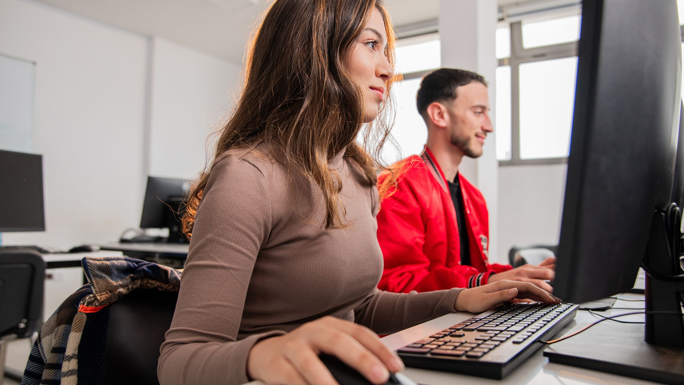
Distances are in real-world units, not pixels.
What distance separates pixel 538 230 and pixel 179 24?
4.24 meters

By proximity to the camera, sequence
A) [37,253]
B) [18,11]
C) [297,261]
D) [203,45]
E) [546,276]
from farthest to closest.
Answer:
[203,45], [18,11], [37,253], [546,276], [297,261]

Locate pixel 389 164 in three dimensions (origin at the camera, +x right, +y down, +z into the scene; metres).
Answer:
(0.13, -0.08, 1.21)

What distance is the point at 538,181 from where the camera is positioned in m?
4.31

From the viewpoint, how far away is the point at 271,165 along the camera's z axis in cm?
73

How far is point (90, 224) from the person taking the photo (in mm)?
4559

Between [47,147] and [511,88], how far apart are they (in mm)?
4559

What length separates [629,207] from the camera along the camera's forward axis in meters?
0.48

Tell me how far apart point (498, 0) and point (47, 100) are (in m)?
4.38

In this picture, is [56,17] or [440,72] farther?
[56,17]

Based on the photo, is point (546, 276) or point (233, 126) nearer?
point (233, 126)

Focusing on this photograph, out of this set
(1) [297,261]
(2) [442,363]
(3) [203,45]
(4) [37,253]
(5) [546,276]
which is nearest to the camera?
(2) [442,363]

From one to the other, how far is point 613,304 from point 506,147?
385 cm

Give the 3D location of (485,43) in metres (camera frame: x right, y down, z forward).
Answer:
(0.91, -0.94, 2.85)

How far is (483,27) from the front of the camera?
2836 millimetres

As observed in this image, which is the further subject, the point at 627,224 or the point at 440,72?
the point at 440,72

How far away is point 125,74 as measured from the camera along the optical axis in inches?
193

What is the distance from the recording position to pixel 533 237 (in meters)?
4.32

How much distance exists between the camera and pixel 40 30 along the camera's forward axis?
4.25 meters

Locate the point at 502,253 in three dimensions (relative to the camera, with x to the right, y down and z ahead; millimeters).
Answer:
(1613, 615, 4504)

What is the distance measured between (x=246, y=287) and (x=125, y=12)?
4787mm

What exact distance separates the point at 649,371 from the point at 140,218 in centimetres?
352

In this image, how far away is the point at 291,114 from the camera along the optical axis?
0.82 m
